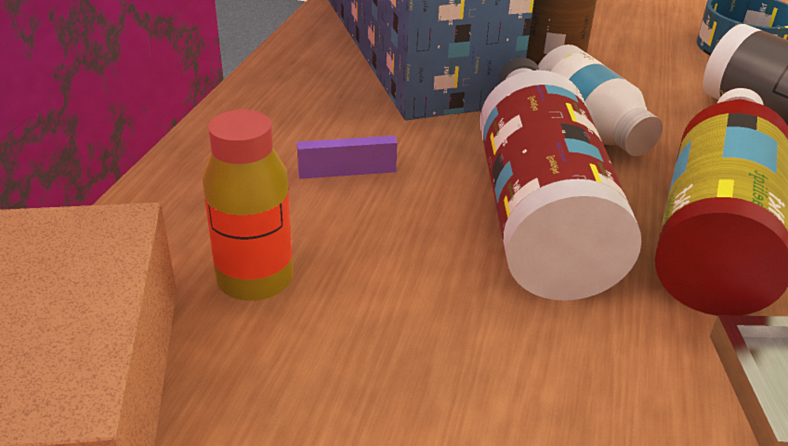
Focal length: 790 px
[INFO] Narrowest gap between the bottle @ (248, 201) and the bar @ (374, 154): 7.7 cm
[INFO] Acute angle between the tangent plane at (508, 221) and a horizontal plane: 76°
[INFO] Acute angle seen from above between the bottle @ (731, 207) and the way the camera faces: 21°
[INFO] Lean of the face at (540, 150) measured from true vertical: 65°
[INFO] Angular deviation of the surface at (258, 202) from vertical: 1°
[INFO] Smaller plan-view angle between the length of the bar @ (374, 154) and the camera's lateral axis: 10°
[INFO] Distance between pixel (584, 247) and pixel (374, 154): 16.5 cm
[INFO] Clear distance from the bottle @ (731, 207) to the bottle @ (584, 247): 1.0 cm
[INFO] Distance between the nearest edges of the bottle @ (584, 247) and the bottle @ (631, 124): 0.9 cm
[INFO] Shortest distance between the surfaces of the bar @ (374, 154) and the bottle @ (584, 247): 5.5 cm
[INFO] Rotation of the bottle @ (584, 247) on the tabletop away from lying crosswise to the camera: 89°
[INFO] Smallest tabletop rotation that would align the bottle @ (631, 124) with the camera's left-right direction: 66°
